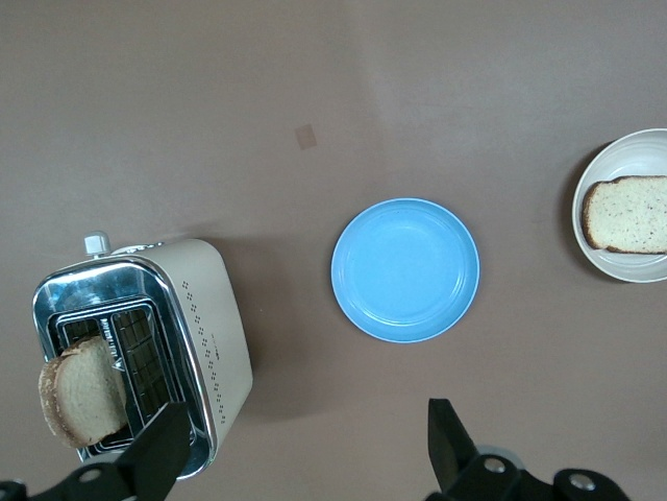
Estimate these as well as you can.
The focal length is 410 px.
<question>What's the minimum gripper opening that fits around the blue plate at x=406, y=260? Use millimeters.</question>
<answer>Approx. 198 mm.</answer>
<question>Depth reading at the bread slice at x=81, y=391? Use millimeters.</question>
<answer>Approx. 388 mm.</answer>
<question>how long the bread slice at x=81, y=391 in real life
Use millimeters.</question>
<answer>Approx. 95 mm.</answer>
